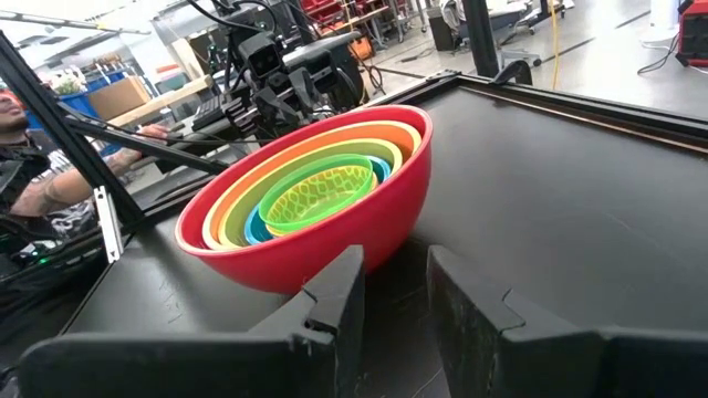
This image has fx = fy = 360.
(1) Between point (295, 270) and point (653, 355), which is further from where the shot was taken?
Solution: Point (295, 270)
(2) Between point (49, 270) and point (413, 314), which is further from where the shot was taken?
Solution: Point (49, 270)
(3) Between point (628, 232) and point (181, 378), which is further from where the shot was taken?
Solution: Point (628, 232)
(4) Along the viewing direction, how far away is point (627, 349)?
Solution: ~0.034 metres
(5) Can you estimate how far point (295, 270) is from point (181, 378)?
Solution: ~0.219 metres
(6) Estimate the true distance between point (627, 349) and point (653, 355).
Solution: ~0.002 metres
